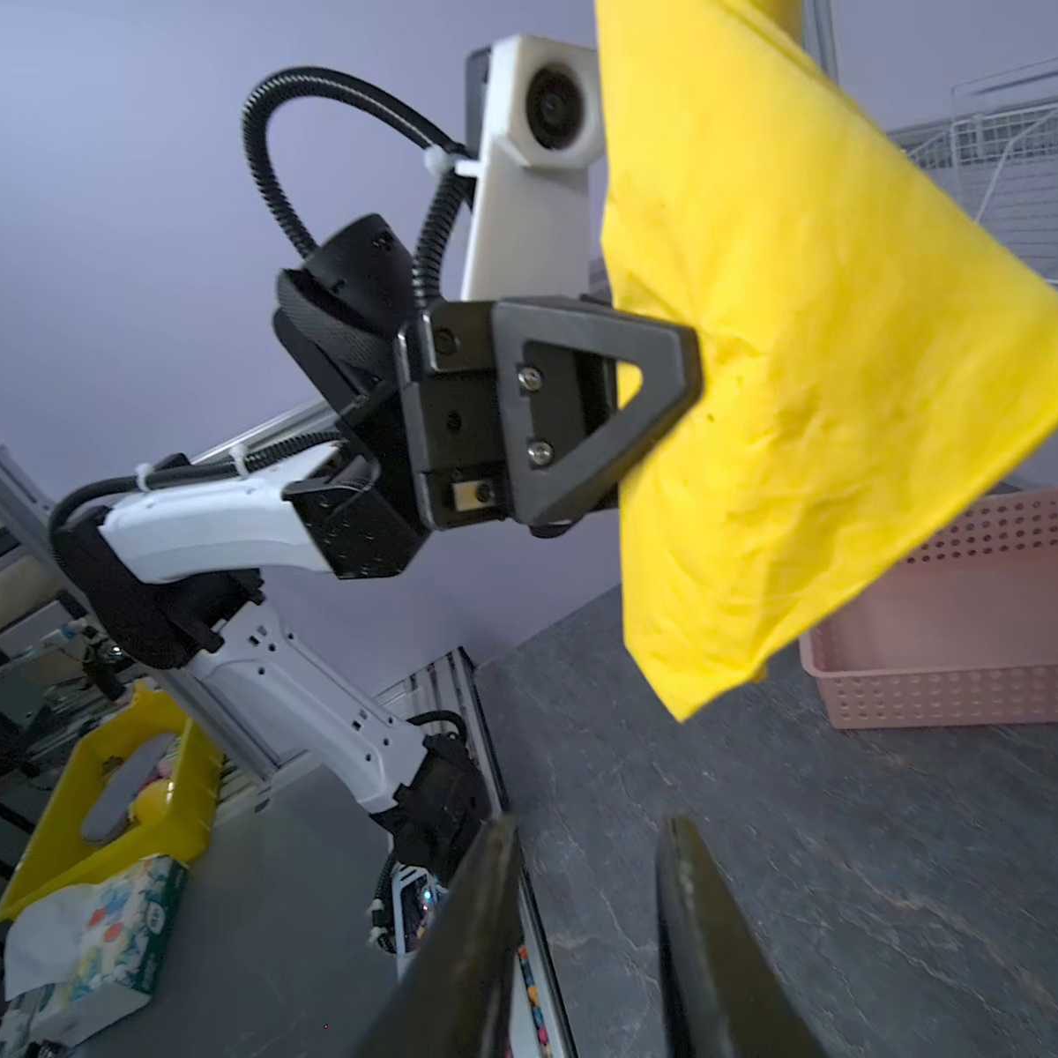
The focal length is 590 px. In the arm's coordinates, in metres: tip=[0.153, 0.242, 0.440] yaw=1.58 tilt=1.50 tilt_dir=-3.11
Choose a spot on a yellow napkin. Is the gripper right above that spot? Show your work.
Yellow napkin: pixel (896, 358)
Spot straight below the gripper: below the image
Error right in the image ~ 0.073 m
Error up in the image ~ 0.045 m
Image right, in the arm's axes = (cos(yaw), sin(yaw)) = (cos(1.58), sin(1.58)) = (-0.009, 1.000)
Image up, in the arm's axes = (-sin(yaw), cos(yaw)) = (-1.000, -0.009)
Move = error right * image right + error up * image up = 0.073 * (-0.009, 1.000) + 0.045 * (-1.000, -0.009) = (-0.046, 0.073) m
Goal = tip + move = (0.153, 0.242) + (-0.046, 0.073) = (0.107, 0.315) m
Distance to move = sqrt((-0.046)**2 + 0.073**2) = 0.086 m
Lined up (within 0.02 m)? 0.086 >= 0.02, so no
